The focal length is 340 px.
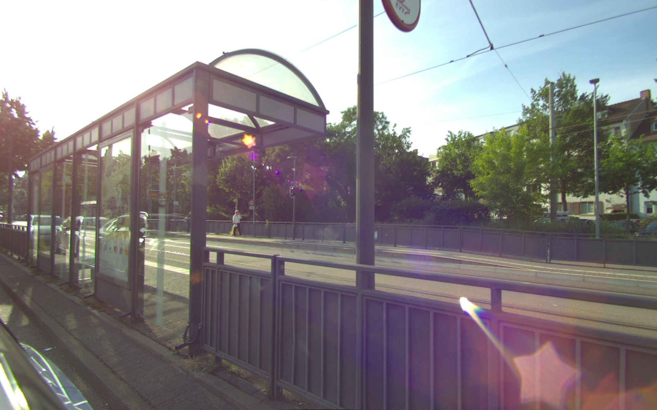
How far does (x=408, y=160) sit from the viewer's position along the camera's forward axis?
3322cm

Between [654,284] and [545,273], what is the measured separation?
6.64 ft

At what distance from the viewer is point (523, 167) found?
2164cm

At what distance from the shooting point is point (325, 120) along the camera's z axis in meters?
4.35

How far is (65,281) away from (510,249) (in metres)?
12.7

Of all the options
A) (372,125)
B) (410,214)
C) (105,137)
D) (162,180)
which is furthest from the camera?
(410,214)

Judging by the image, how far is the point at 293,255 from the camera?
14.3 metres

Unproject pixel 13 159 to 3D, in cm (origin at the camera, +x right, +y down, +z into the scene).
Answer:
(-1279, -177, 1408)

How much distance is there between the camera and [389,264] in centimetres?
1146

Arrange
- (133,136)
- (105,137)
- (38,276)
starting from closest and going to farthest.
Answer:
(133,136), (105,137), (38,276)

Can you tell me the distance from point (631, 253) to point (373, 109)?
11911mm

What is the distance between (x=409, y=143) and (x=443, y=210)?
1981cm

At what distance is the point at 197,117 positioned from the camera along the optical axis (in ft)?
10.0

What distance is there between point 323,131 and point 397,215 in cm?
2460

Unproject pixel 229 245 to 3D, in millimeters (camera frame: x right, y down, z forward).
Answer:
(-5001, 2177, 18213)

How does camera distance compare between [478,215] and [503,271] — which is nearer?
[503,271]

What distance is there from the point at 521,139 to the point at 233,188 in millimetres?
19899

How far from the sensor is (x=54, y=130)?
14748mm

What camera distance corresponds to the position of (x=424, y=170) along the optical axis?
35503 mm

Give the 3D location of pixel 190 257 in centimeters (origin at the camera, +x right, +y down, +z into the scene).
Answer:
(-523, 203, 1338)

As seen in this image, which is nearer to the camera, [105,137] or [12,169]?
[105,137]

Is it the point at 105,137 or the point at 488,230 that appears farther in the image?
the point at 488,230

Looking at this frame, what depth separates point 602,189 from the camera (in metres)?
20.0
